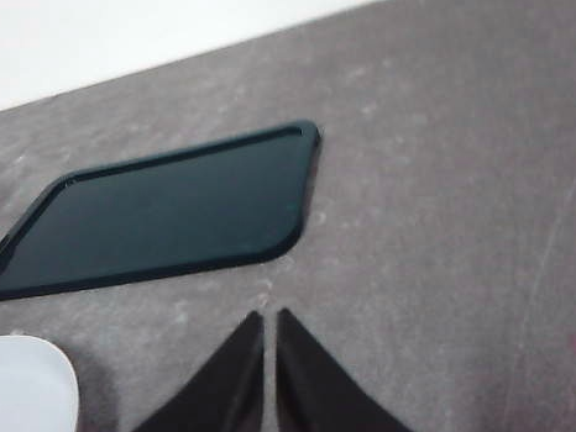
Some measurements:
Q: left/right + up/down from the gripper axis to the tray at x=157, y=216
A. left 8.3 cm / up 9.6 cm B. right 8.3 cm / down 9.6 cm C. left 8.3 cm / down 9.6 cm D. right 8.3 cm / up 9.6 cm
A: C
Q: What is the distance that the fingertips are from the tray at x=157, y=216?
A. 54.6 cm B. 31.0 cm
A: B
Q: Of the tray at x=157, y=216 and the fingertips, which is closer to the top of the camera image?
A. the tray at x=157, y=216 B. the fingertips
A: A
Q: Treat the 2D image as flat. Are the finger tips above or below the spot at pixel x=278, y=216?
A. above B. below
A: B
